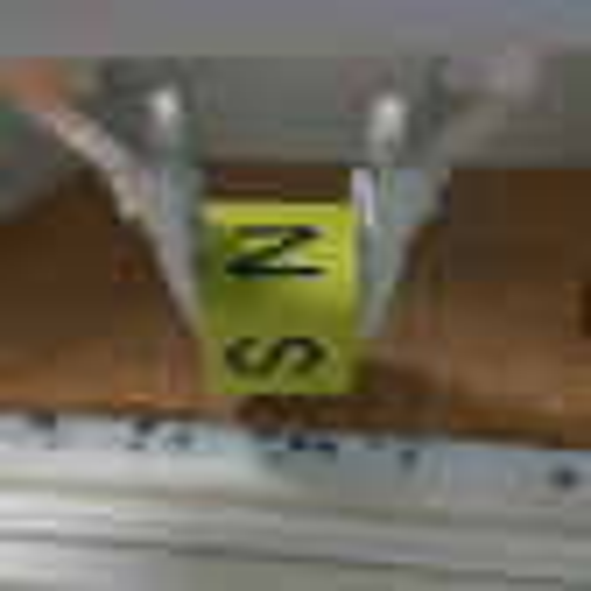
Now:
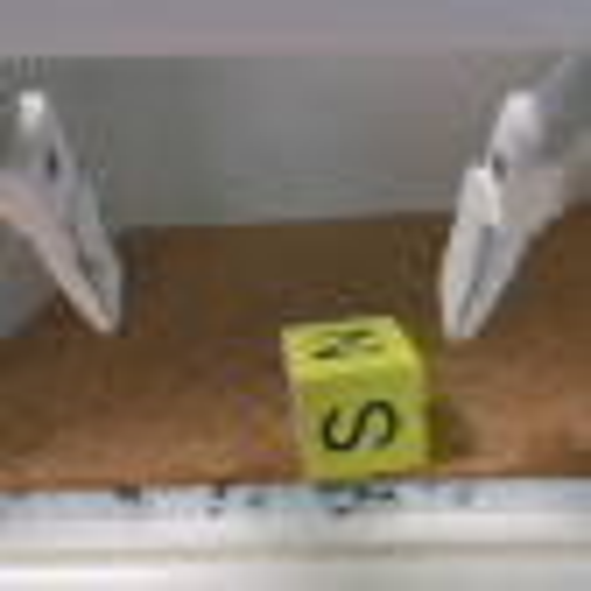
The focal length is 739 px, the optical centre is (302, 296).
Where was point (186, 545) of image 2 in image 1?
[99, 479]
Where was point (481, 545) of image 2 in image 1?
[421, 508]
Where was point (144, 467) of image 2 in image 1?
[64, 392]
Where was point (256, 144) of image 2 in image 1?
[250, 75]
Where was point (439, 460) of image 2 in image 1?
[387, 414]
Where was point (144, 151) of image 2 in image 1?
[130, 71]
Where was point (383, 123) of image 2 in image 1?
[386, 64]
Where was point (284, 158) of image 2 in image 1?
[279, 93]
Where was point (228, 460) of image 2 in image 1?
[158, 394]
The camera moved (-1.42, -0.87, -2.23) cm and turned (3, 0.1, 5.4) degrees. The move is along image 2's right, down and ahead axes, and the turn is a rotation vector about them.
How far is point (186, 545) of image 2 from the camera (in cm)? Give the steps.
In image 1: (99, 479)
Lens distortion: small
Without the rotation = (99, 479) rotated by (-3, -0.1, -5.4) degrees = (115, 539)
Shift in x = 115 - 186 = -71 px
Pixels from centre = 115 - 302 = -187 px
Depth = (focal length * move right - pixels from centre * move ahead) / shift = (739 * (-1.42) - (-187) * (-2.23)) / (-71) = (-1049.38 - 417.01) / (-71) = -1466.39 / (-71) = 20.7 cm
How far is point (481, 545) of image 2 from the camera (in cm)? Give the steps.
In image 1: (421, 508)
Lens distortion: small
Without the rotation = (421, 508) rotated by (-3, -0.1, -5.4) degrees = (443, 538)
Shift in x = 443 - 481 = -38 px
Pixels from centre = 443 - 302 = 141 px
Depth = (focal length * move right - pixels from centre * move ahead) / shift = (739 * (-1.42) - 141 * (-2.23)) / (-38) = (-1049.38 - (-314.43)) / (-38) = -734.95 / (-38) = 19.3 cm
